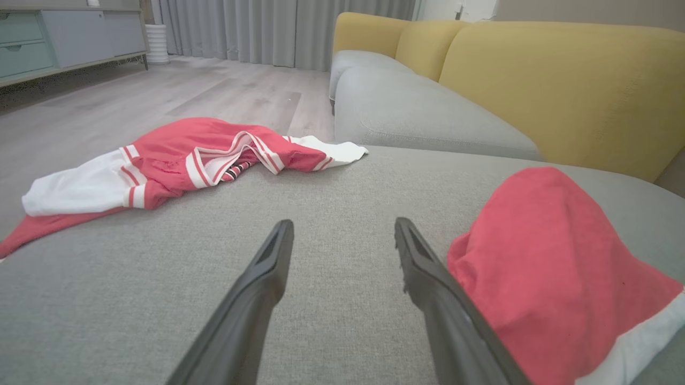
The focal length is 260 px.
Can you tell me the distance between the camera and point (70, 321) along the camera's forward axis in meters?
0.172

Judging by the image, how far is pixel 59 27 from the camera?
1.485 m

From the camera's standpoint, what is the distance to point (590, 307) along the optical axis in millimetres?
184

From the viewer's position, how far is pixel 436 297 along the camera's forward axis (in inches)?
2.81

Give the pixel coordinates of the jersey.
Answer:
[187, 155]

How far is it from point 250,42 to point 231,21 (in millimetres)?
305

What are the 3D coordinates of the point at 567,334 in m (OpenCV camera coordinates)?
(0.135, 0.079, 0.151)

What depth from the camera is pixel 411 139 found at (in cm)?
69.3

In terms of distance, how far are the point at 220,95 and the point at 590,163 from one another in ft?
7.122

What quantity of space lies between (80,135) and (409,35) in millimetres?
2355

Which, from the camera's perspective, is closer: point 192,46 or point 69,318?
point 69,318

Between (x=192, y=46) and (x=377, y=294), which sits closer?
(x=377, y=294)

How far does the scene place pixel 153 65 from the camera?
2622 millimetres

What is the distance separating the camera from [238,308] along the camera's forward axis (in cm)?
6.6

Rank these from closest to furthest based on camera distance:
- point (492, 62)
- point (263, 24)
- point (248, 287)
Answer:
point (248, 287) → point (492, 62) → point (263, 24)

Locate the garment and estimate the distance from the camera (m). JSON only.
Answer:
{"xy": [545, 257], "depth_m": 0.189}

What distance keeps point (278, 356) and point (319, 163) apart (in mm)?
228

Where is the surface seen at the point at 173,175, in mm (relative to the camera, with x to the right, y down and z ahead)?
(-184, -32, 282)

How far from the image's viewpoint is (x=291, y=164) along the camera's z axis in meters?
0.341
